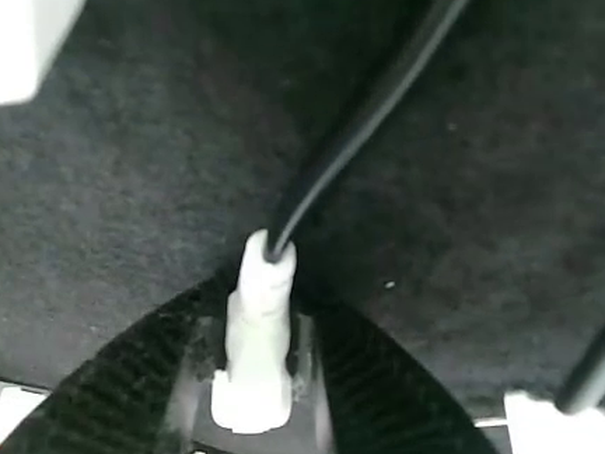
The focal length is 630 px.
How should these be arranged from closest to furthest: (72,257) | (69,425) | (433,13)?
1. (433,13)
2. (69,425)
3. (72,257)

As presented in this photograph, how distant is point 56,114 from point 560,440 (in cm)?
11.5

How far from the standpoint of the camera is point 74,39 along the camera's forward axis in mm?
76

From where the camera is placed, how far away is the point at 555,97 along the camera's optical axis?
0.069 m

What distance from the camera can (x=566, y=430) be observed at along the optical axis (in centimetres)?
13.2

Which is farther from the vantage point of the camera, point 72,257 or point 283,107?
point 72,257

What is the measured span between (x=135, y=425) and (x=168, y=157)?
39 mm

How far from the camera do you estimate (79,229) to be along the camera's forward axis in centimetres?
11.7

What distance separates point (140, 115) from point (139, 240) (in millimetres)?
36

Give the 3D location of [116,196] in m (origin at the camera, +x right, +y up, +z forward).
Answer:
(-0.031, 0.005, 0.105)

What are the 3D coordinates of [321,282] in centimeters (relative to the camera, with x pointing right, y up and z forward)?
(0.3, -1.0, 11.4)

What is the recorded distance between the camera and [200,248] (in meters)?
0.114

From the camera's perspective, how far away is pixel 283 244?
9.9 cm

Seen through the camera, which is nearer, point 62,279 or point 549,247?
point 549,247

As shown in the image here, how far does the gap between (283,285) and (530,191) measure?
0.145 ft

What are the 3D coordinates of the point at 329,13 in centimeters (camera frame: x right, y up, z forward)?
(0.3, 2.2, 6.6)

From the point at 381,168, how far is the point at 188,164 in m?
0.029

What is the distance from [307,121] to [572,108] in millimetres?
30

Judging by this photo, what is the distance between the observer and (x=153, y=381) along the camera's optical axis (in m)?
0.100

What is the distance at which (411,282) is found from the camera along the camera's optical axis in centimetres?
10.7

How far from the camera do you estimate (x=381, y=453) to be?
88mm

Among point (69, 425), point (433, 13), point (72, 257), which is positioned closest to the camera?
point (433, 13)

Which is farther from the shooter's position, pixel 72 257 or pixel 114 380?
pixel 72 257
